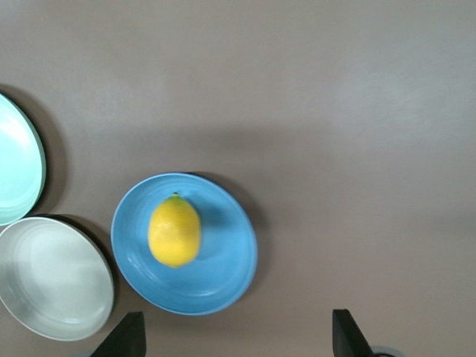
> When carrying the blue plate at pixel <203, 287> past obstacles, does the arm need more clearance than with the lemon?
Yes.
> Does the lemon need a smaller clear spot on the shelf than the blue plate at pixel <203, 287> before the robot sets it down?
Yes.
